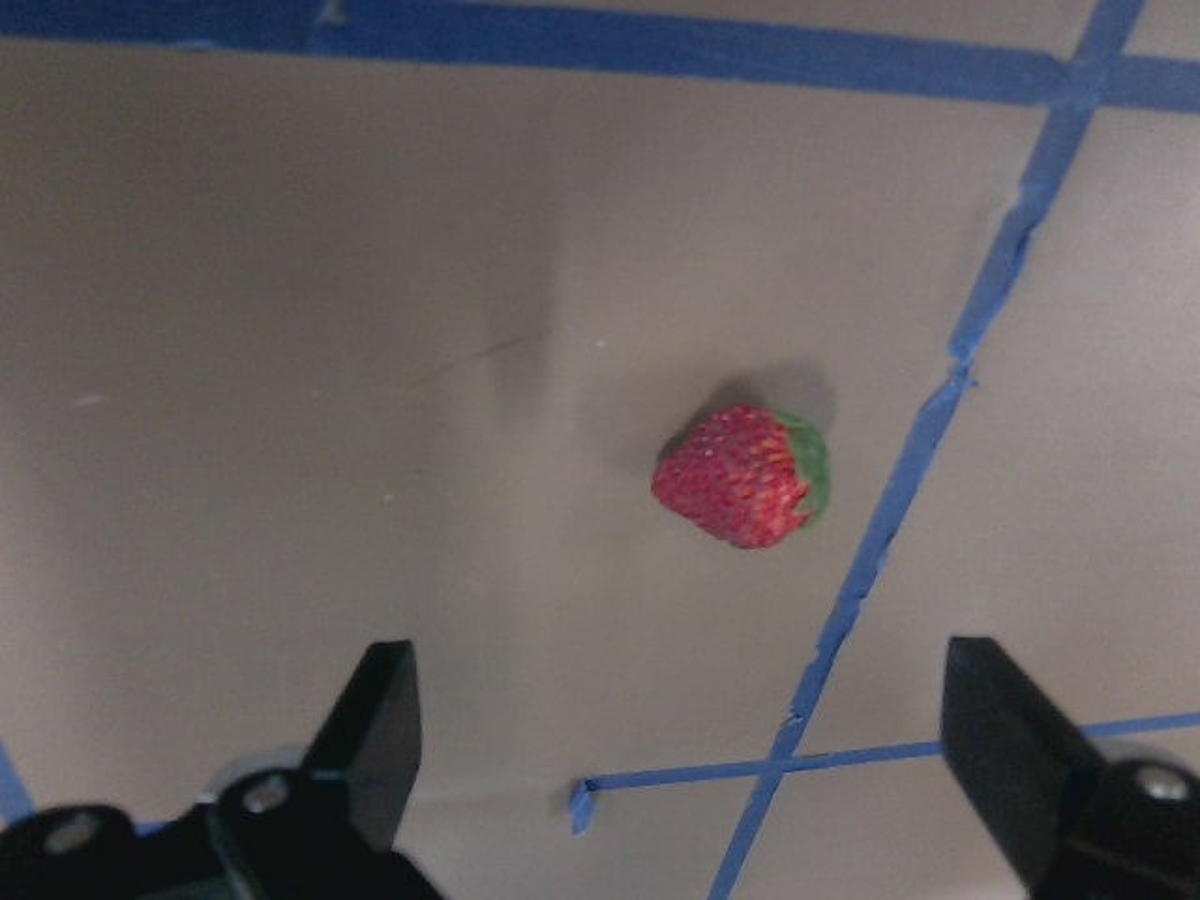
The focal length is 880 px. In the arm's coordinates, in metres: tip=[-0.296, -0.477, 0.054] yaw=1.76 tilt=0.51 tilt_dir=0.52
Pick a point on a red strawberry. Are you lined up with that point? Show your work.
Red strawberry: at (747, 477)
Spot straight below the gripper: (621, 454)
Gap right in the image ≈ 0.022 m
Gap up in the image ≈ 0.010 m, after correcting for the viewing angle (in raw pixels, the point is below the landing spot)
Image right, in the arm's axes = (cos(yaw), sin(yaw)) = (cos(1.76), sin(1.76)) = (-0.188, 0.982)
Image up, in the arm's axes = (-sin(yaw), cos(yaw)) = (-0.982, -0.188)
Move = gap right · image right + gap up · image up = 0.022 · (-0.188, 0.982) + 0.010 · (-0.982, -0.188) = (-0.014, 0.020) m
Goal = tip + move = (-0.296, -0.477) + (-0.014, 0.020) = (-0.310, -0.457) m
Length of the move = √((-0.014)² + 0.020²) = 0.024 m
Lined up (within 0.02 m)? 0.024 ≥ 0.02, so no
